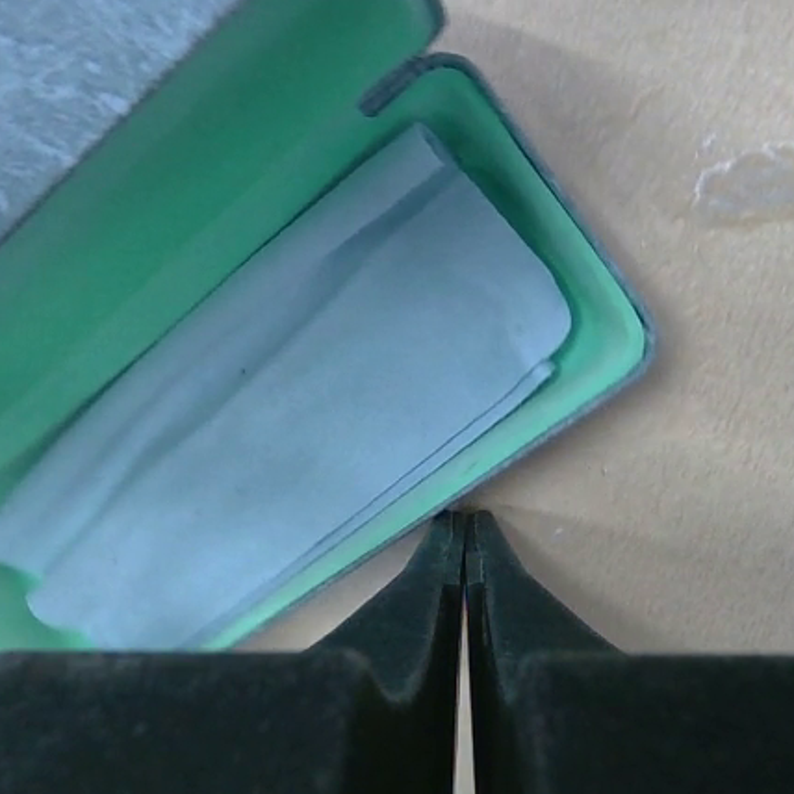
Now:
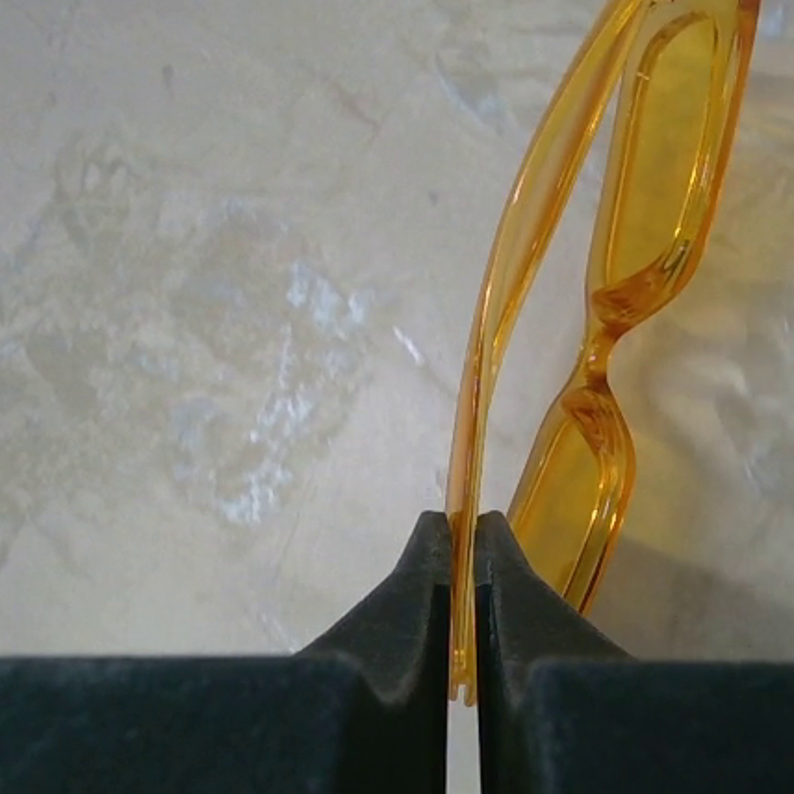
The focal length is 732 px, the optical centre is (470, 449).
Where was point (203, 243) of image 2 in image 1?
out of view
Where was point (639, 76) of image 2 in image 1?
out of view
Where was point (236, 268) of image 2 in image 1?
out of view
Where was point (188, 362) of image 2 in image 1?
out of view
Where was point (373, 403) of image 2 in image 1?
out of view
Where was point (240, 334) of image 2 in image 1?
out of view
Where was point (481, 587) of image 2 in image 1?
on the gripper
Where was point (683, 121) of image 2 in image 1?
out of view
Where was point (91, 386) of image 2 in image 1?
out of view
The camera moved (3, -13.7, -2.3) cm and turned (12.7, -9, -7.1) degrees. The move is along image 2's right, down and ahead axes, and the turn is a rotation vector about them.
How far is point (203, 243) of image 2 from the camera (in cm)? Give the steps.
Match in image 1: out of view, so can't triangulate
Depth by eye ~ 21.7 cm
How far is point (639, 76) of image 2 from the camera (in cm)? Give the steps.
Match in image 1: out of view, so can't triangulate
Depth by eye ~ 13.2 cm
